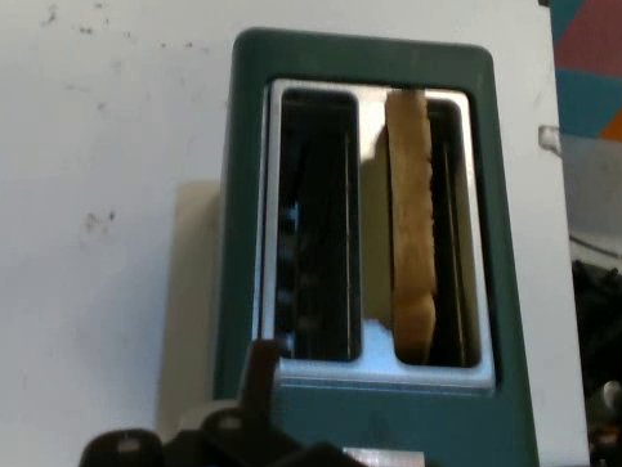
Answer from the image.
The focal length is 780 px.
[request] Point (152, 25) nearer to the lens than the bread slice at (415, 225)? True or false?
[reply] False
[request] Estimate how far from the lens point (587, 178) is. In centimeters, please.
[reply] 120 centimeters
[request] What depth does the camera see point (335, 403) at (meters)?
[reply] 0.29 meters
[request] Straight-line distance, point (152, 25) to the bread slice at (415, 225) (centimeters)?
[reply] 34 centimeters
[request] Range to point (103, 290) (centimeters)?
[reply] 46 centimeters
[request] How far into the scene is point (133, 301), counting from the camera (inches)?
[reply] 18 inches
